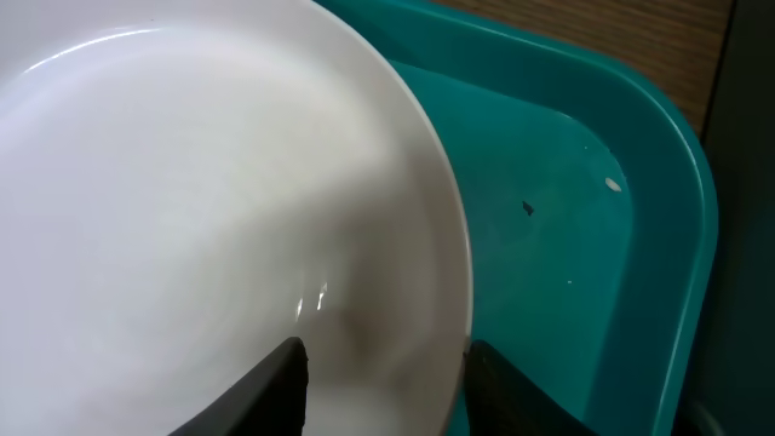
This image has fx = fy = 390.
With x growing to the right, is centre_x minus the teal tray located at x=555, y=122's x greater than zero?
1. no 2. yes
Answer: 1
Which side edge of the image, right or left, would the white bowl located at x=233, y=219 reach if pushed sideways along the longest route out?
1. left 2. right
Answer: 2
